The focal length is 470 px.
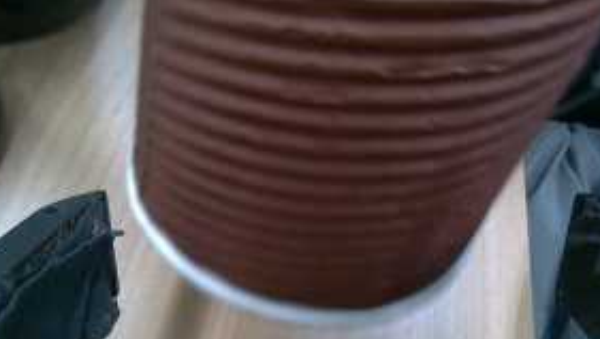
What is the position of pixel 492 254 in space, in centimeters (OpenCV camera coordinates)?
(9.3, 4.2, 22.4)

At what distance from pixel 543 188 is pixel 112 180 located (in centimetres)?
22.8

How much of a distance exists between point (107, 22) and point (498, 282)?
0.722 ft

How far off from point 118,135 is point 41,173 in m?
0.033

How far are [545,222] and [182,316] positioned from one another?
0.639 feet

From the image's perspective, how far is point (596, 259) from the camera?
67 mm

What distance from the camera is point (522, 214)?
243 millimetres

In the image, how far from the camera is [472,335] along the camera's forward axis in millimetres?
201

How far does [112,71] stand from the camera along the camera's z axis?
0.676ft

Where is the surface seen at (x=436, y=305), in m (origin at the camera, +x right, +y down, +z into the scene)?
(0.060, 0.060, 0.202)

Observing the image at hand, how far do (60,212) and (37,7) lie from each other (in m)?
0.152

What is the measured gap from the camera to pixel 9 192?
167mm

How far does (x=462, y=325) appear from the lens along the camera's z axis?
0.661 ft

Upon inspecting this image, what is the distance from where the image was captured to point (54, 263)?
0.072 m

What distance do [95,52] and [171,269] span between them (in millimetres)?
106

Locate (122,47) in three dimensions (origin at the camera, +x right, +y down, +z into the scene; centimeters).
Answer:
(-8.1, -5.5, 21.3)

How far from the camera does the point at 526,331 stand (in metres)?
0.210

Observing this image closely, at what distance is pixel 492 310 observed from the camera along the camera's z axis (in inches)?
8.25
